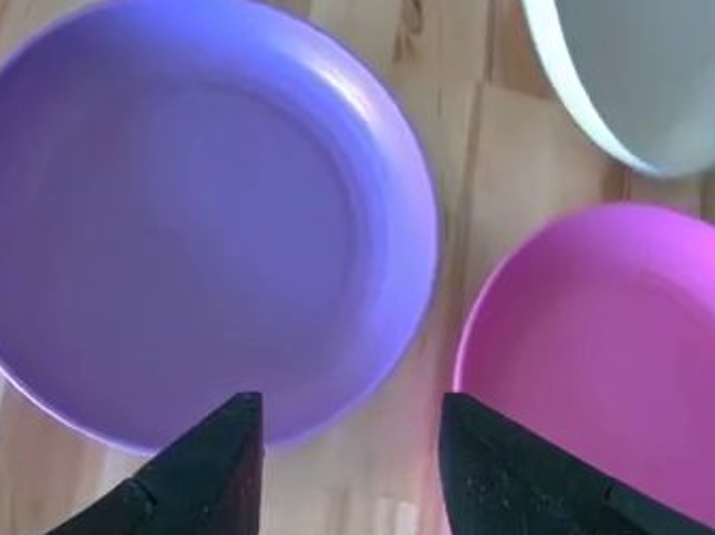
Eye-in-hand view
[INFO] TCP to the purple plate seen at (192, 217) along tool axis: 19.7 cm.
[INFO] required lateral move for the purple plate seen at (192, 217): Left.
